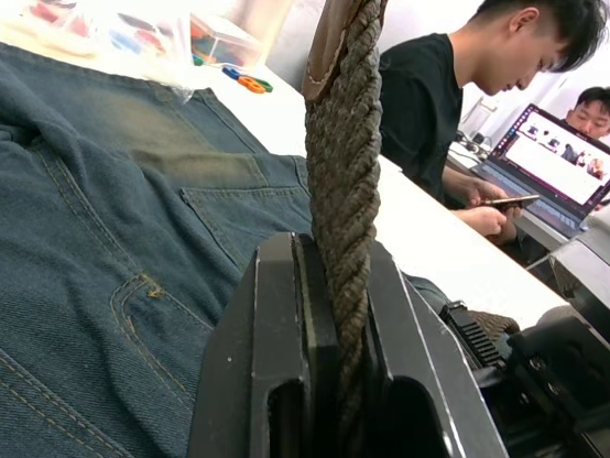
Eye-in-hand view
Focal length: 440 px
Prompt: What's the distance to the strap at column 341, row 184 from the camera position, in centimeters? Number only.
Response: 6.9

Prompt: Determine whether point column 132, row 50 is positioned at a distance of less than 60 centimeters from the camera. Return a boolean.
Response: true

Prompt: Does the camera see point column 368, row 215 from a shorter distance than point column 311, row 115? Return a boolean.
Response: true

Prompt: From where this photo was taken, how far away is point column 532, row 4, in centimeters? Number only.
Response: 86.5

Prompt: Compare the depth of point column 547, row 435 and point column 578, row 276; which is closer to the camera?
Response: point column 578, row 276

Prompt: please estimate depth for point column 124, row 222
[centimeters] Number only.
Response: 25.9

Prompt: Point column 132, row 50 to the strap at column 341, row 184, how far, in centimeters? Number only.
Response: 46.7

